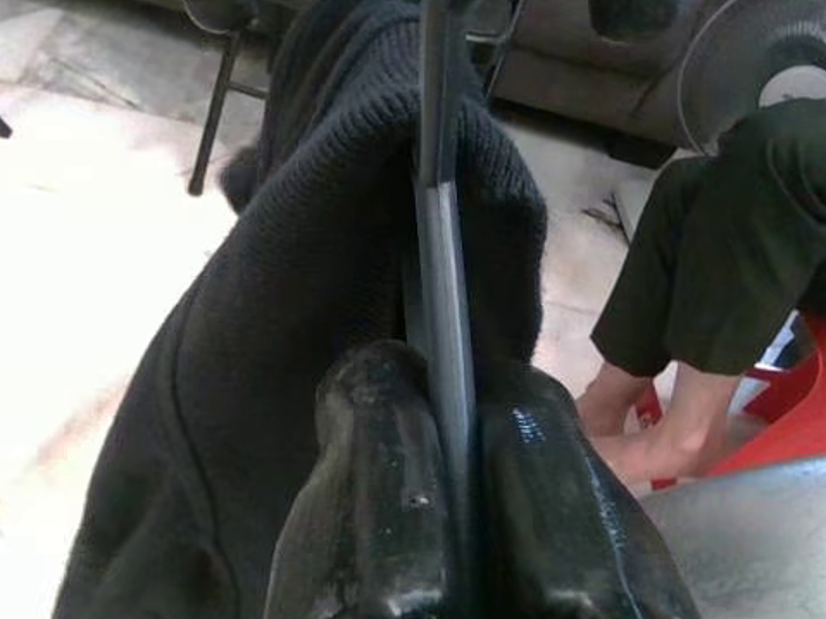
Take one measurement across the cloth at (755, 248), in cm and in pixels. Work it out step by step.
Actual size ≈ 26.5 cm
Opposite edges: (753, 117), (757, 360)
Size in pixels = √((757 - 753)² + (360 - 117)²) = 243 px
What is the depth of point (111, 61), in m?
1.346
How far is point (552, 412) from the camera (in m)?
0.074
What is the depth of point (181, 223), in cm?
112.5
